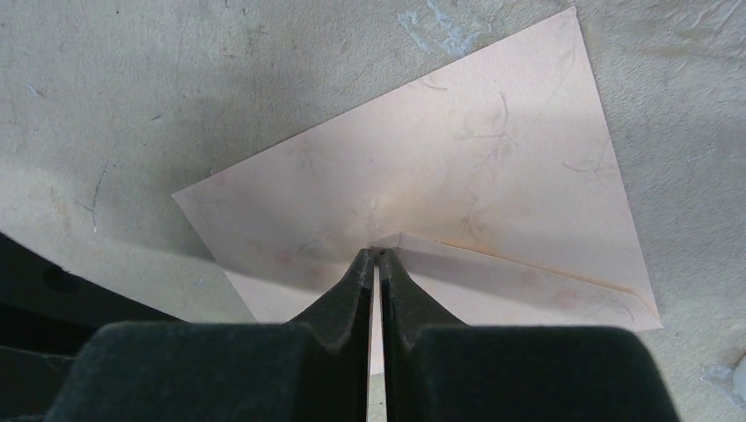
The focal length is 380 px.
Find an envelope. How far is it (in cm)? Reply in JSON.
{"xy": [459, 173], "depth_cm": 13.3}
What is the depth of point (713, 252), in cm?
12.7
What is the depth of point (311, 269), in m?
0.161
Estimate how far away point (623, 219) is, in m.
0.126
